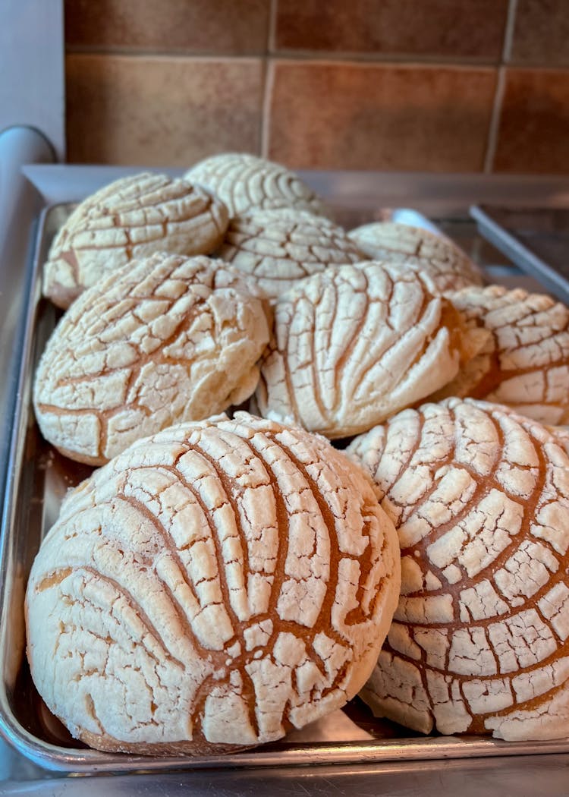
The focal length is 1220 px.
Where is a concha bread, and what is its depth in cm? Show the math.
Location: (211, 591)
Opposite edges: (36, 681), (377, 505)
Apparent size = √((377 - 36)² + (681 - 505)²) = 384 px
Real size ≈ 12.0 cm
Depth = focal length × real size / apparent size = 1220 × 12.0 / 384 = 38.1 cm
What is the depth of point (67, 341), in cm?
44.8
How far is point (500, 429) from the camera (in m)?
0.419
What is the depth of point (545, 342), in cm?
46.8
